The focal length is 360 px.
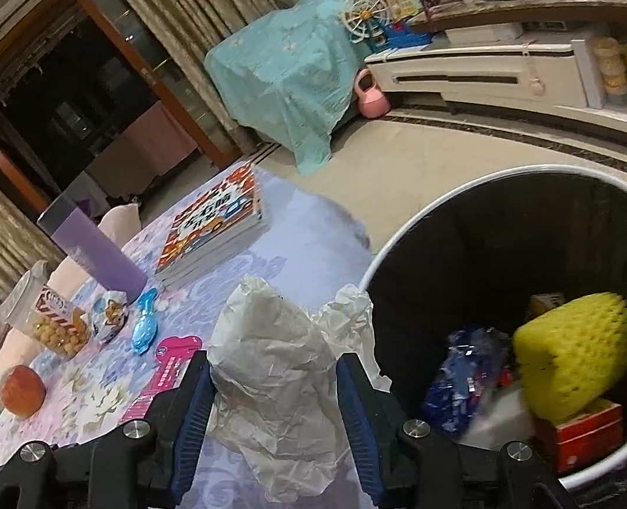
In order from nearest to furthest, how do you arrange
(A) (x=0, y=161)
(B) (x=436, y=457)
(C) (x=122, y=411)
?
(B) (x=436, y=457) < (C) (x=122, y=411) < (A) (x=0, y=161)

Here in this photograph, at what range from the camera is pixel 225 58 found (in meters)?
2.016

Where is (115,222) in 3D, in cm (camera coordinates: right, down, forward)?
(-116.7, -20.1, 190.1)

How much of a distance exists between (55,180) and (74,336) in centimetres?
344.2

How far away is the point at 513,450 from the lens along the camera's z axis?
6.5 centimetres

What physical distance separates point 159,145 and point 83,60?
1246mm

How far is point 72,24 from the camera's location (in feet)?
7.175

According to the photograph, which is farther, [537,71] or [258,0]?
[258,0]

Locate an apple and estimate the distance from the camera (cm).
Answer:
[21, 389], 41.1 cm

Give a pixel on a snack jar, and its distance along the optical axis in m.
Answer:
[60, 328], 0.465 m

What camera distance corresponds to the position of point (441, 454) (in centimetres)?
6.5

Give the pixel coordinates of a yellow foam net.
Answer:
(572,351)

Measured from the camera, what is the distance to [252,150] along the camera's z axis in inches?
101.09

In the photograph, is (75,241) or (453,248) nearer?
(453,248)

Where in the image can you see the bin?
(382, 263)

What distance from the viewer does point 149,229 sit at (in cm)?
70.4

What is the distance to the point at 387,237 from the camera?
1120mm

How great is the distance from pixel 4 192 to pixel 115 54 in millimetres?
1634

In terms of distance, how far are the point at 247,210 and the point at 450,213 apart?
24.1cm

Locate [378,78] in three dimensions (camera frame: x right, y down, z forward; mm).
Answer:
(350, -892, 1661)

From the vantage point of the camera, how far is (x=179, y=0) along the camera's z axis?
195.2cm
